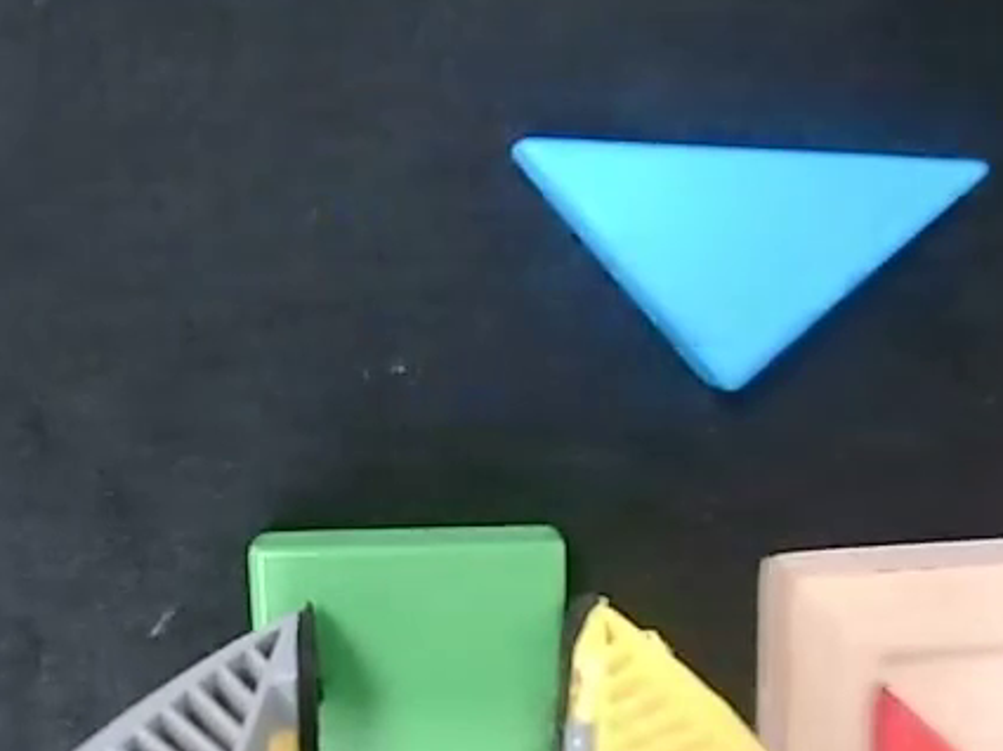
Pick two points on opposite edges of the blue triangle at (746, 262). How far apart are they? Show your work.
Actual size ~ 2.4 cm
Edge pixels: (740, 389), (752, 148)
Apparent size = sqrt((752 - 740)**2 + (389 - 148)**2) = 241 px
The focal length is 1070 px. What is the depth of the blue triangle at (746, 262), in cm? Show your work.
Distance from the camera = focal length * actual size / apparent size = 1070 * 2.4 / 241 = 10.7 cm
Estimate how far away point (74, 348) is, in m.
0.118
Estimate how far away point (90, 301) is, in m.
0.117
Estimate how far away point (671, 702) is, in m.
0.106
